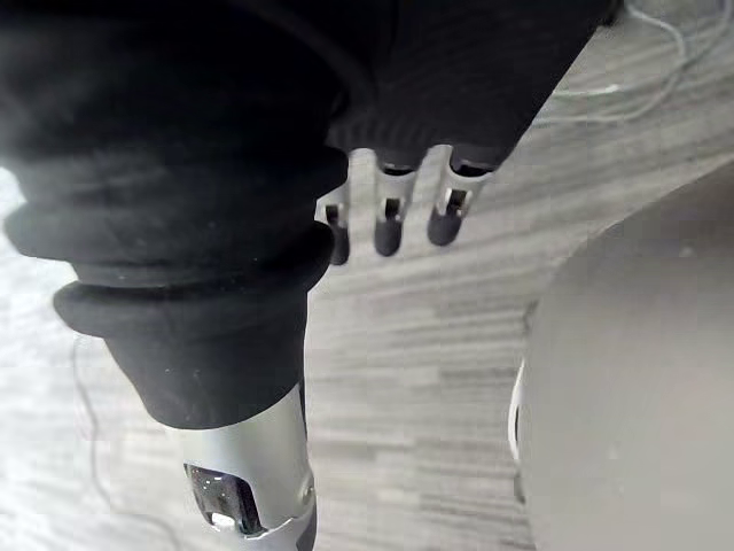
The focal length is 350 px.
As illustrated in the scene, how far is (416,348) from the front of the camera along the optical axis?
26.47 inches

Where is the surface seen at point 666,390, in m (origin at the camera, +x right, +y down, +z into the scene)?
(0.088, 0.030, 0.099)

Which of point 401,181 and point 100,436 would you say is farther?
point 100,436

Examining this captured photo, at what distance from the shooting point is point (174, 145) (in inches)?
1.62

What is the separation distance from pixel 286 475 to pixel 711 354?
0.117 metres

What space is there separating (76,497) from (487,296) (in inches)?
61.93

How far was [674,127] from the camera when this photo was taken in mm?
513

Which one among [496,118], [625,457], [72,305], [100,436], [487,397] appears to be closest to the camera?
[72,305]

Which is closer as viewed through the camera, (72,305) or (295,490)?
(72,305)

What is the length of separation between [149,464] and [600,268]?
1270 mm

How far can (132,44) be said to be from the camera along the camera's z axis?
35 millimetres

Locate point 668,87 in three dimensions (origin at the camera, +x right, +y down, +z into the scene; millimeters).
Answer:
(463, -297, 518)

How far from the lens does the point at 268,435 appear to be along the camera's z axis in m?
0.071

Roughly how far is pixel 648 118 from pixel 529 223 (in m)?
0.219

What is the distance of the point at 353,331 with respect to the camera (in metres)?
0.742

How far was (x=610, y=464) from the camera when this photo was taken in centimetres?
11.1

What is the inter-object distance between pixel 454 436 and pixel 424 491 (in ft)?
0.393

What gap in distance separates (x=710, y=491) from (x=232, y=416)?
0.378 feet

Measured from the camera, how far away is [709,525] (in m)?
0.082

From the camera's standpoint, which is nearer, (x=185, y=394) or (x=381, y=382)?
(x=185, y=394)

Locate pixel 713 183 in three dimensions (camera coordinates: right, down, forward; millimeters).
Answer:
(119, -35, 116)

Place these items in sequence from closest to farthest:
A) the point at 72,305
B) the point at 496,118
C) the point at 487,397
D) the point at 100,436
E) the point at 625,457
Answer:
the point at 72,305
the point at 496,118
the point at 625,457
the point at 487,397
the point at 100,436

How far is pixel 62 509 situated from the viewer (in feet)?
4.212
